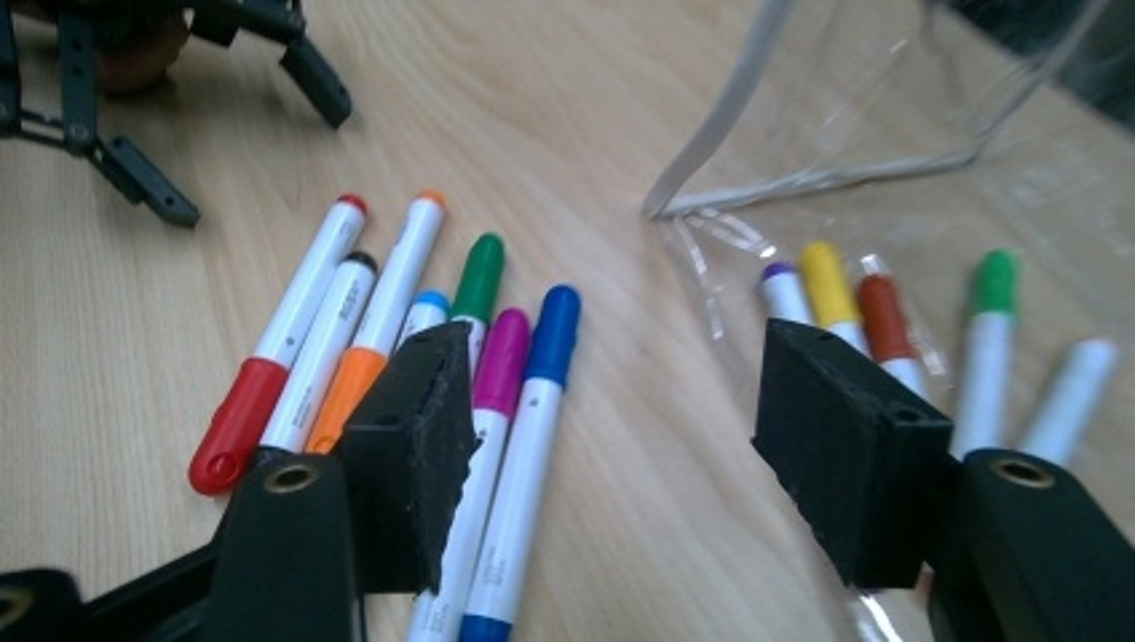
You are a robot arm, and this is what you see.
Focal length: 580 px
Operator: Drag the red-capped marker at <226, 448> horizontally toward the nearest side edge of the frame. Which of its sides is at the front, right or left?
A: right
B: left
Robot: B
Operator: Tapping the blue-capped marker at <501, 563> on its left side as the camera sees it: will that move the blue-capped marker at <501, 563> away from the red-capped marker at <226, 448>?
A: yes
B: no
Robot: A
